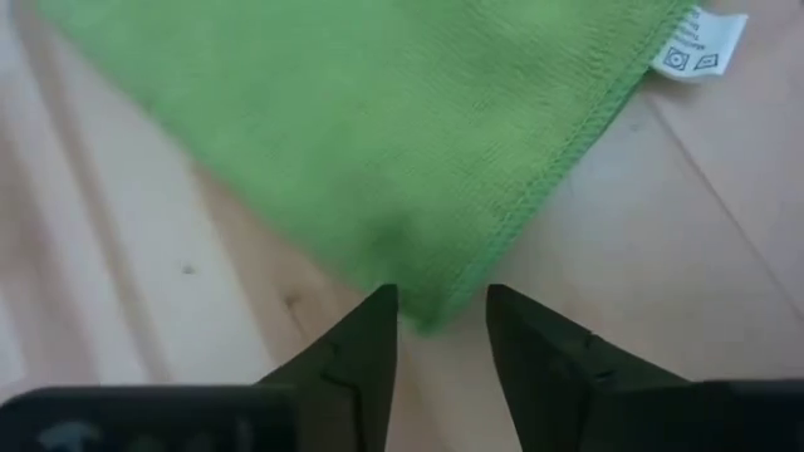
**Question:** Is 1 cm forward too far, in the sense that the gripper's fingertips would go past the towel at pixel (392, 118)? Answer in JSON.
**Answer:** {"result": false}

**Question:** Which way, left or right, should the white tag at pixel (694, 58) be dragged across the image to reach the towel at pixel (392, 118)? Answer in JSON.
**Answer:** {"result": "left"}

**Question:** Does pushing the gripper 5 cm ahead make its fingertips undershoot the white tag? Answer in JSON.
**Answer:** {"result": false}

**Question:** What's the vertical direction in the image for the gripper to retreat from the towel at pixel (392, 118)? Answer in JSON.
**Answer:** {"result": "down"}

